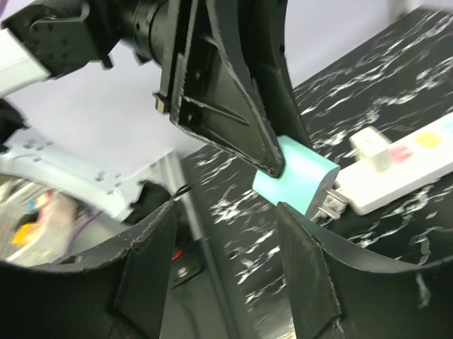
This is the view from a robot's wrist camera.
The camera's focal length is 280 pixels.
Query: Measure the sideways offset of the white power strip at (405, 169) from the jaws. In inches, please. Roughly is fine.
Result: 10 in to the right or so.
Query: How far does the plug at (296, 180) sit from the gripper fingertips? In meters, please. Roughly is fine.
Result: My estimate: 0.05 m.
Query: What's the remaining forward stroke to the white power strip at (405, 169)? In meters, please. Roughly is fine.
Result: Around 0.18 m forward.
